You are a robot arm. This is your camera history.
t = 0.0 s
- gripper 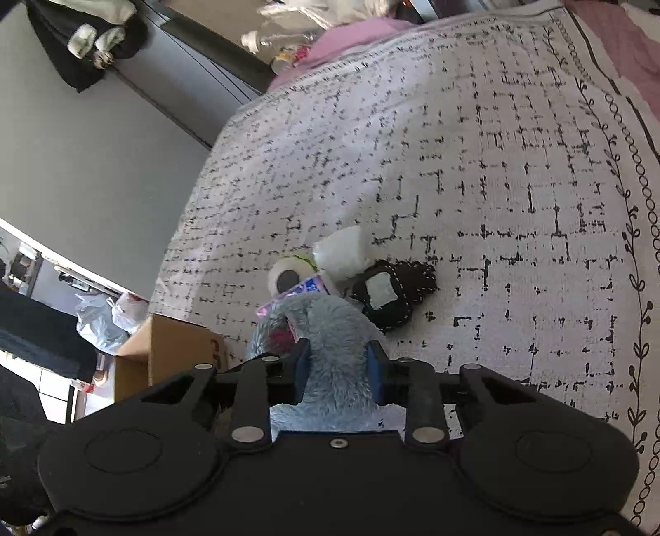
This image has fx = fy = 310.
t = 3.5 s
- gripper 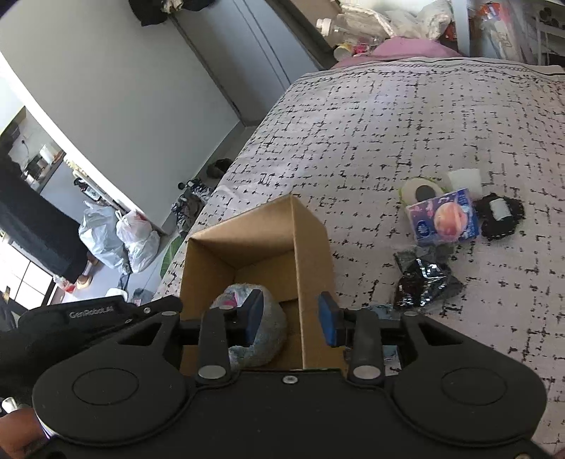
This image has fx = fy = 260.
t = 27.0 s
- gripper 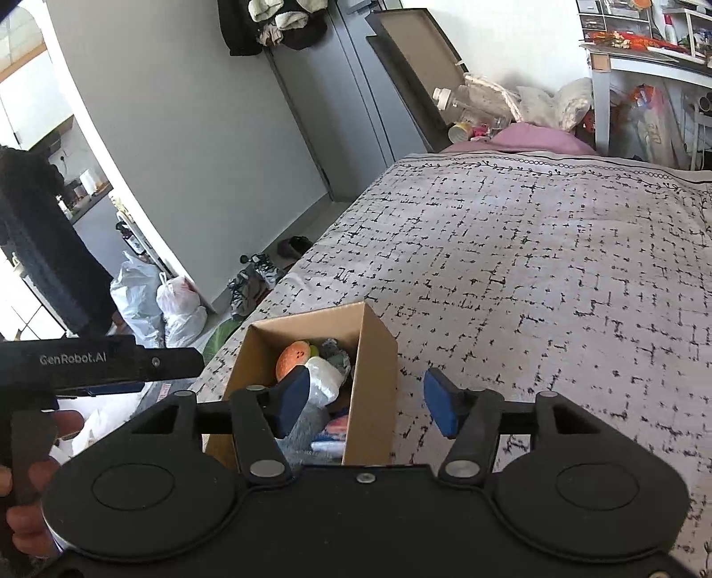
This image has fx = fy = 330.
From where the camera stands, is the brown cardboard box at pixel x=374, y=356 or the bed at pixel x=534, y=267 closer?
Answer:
brown cardboard box
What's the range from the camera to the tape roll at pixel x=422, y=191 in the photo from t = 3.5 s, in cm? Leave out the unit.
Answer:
26.8
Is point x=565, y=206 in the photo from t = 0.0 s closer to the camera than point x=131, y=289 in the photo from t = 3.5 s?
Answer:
Yes.
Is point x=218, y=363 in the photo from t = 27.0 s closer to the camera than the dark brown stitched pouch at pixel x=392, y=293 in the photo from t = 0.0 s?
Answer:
No.
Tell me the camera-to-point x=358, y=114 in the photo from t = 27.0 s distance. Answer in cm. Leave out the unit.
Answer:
133.7
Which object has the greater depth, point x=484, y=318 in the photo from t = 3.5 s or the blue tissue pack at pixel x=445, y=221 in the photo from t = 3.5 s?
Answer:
blue tissue pack at pixel x=445, y=221 in the photo from t = 3.5 s
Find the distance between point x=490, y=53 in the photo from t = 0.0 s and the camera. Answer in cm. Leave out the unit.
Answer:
27.7
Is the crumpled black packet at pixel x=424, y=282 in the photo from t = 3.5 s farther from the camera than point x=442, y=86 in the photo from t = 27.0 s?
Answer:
No.
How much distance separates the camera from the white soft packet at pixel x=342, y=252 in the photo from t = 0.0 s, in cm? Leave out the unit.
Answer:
25.1
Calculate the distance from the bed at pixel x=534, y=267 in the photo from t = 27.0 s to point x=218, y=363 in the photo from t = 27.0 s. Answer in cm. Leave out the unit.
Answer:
46.5
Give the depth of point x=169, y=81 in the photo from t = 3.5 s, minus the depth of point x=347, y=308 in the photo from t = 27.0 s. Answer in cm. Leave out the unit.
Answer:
85.7
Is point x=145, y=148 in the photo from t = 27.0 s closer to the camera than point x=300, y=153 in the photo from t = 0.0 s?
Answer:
No.
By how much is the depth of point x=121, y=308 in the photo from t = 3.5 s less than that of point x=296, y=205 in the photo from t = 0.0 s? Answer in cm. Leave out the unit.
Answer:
21.8
